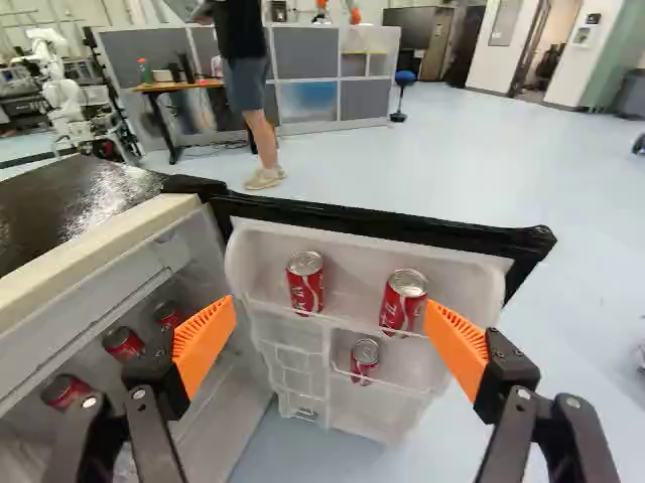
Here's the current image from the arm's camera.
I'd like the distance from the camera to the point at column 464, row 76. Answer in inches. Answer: 258.7 inches
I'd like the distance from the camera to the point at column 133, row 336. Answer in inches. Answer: 20.4 inches
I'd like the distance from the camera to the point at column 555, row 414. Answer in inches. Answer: 3.9 inches
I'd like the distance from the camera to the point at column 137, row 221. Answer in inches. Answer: 11.9 inches
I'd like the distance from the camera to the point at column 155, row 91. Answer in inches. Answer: 88.2 inches
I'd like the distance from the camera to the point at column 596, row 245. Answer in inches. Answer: 61.9 inches
